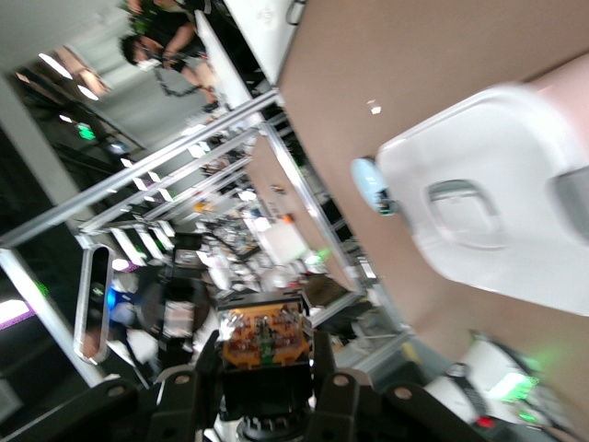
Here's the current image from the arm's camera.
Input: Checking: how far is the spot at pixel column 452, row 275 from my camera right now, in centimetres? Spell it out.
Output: fifty-five centimetres
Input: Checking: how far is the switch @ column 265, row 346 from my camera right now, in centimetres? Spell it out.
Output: thirteen centimetres
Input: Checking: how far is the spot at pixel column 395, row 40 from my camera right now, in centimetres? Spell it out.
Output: sixty-two centimetres
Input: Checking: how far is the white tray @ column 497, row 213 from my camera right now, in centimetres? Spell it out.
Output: thirty-eight centimetres
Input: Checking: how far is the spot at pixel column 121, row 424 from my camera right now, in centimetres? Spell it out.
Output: ten centimetres
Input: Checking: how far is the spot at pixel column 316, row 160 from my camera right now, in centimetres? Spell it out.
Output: one hundred forty-six centimetres
